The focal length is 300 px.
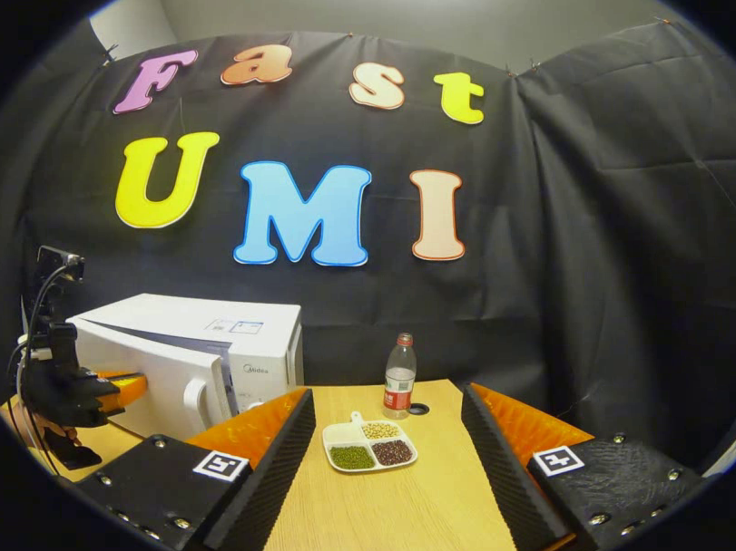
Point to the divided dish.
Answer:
(369, 446)

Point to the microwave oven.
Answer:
[200, 360]

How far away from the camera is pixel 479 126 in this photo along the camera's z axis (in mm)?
815

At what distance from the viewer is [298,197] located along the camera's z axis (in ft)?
2.326

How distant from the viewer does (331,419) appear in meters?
0.515

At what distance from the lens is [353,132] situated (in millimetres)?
733

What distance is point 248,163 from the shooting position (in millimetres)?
675

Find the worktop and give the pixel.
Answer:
(399,527)

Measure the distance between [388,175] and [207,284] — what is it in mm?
584

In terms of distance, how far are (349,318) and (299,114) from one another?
2.180 feet

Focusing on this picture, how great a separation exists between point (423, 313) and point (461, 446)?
16.76 inches

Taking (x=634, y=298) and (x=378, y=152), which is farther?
(x=378, y=152)

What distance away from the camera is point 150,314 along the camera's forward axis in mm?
420

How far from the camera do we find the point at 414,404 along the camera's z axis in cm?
59.2

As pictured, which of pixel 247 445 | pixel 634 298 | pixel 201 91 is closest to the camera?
pixel 247 445

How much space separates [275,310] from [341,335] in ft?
0.705

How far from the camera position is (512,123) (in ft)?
2.641

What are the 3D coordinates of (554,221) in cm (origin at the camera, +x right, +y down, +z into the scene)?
(54.5, -17.8, 71.1)

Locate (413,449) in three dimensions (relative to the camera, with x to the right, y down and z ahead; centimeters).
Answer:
(7.1, 33.5, 40.7)

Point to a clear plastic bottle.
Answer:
(399, 375)
